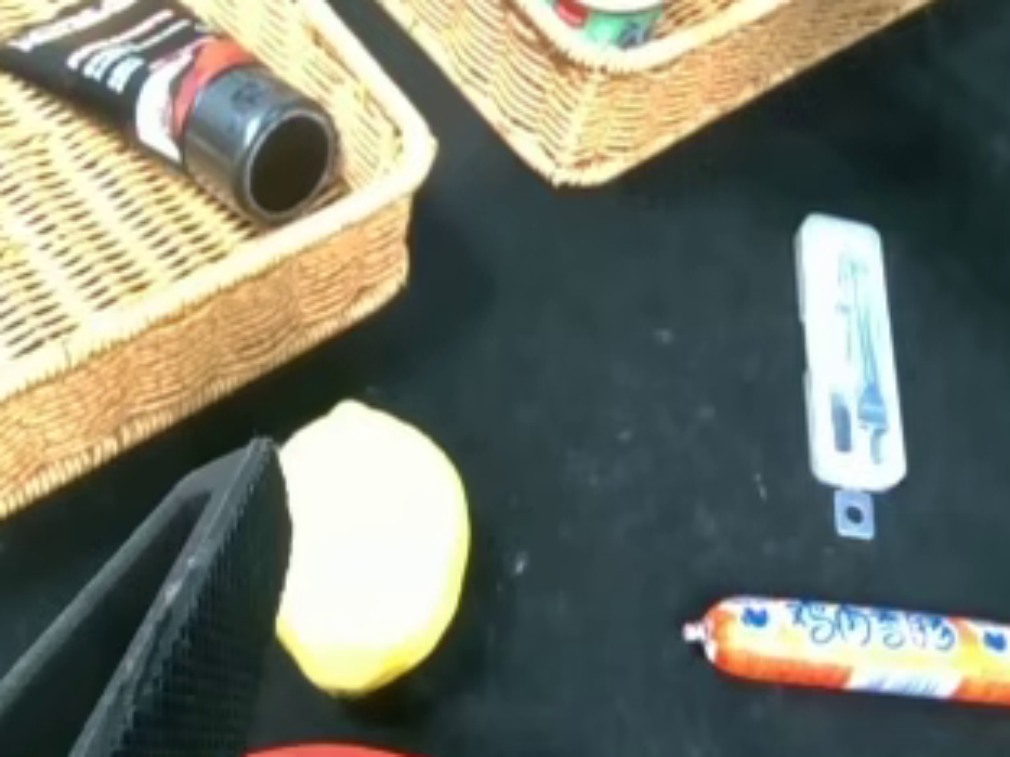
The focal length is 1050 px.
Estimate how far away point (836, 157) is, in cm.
49.0
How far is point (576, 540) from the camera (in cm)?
37.2
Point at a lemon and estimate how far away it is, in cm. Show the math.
Location: (371, 550)
Opposite edges: (373, 407), (373, 693)
Span in the image = 693 − 407 = 286 px
Physical span ≈ 8.4 cm
Depth = focal length × physical span / span in the image = 1050 × 8.4 / 286 = 30.8 cm
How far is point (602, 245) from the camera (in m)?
0.434
